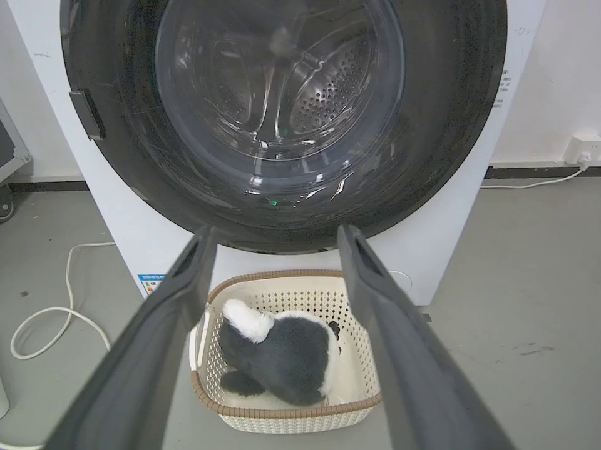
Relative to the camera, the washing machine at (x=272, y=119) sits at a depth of 44.2 cm.
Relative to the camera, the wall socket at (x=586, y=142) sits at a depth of 92.2 cm.
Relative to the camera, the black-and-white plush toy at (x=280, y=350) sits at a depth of 48.3 cm.
